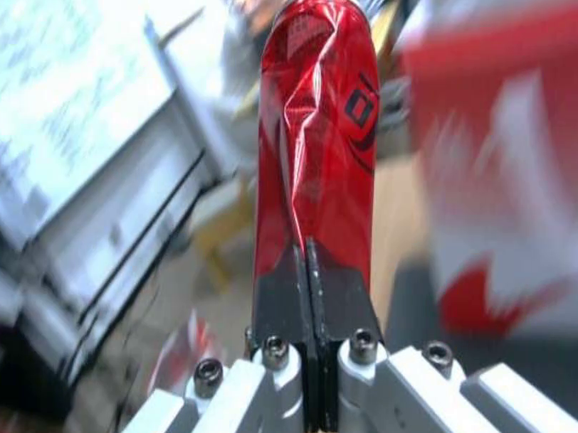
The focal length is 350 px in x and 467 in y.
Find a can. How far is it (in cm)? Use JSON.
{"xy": [318, 111], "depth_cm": 16.4}
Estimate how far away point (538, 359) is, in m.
0.375
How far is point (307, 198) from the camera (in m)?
0.157
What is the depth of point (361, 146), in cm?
16.9
